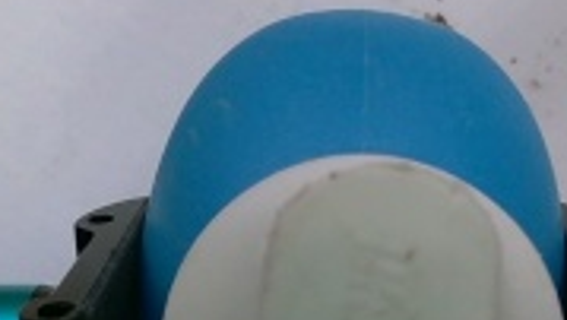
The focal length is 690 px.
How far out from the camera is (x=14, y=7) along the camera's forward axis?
35.5cm

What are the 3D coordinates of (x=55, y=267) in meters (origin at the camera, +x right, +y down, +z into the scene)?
(-0.118, 0.056, 0.349)

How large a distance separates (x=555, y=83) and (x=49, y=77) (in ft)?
0.816

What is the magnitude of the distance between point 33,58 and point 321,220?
317 mm

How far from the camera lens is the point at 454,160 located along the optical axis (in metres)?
0.084

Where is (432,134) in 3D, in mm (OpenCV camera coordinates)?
(18, -3, 85)

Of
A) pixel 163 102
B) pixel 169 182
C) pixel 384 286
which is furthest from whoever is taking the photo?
pixel 163 102

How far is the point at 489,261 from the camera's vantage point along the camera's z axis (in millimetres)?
70

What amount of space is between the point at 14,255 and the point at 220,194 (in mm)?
301

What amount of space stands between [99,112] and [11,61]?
5.3 cm

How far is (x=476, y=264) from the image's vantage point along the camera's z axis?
7.0cm

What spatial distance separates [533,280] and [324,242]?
0.023 metres

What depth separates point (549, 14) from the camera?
0.334 metres

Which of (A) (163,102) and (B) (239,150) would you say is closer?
(B) (239,150)

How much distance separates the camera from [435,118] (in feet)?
0.283

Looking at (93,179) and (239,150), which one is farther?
(93,179)

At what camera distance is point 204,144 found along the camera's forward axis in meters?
0.090

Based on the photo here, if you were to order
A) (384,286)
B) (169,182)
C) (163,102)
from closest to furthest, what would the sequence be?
(384,286), (169,182), (163,102)

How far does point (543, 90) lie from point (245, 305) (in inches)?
11.61

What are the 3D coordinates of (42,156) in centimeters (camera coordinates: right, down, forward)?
(-12.3, -0.1, 35.2)

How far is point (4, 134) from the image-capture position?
1.160ft

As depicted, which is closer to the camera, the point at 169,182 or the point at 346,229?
the point at 346,229

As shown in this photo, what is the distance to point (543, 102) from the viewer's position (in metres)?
0.333
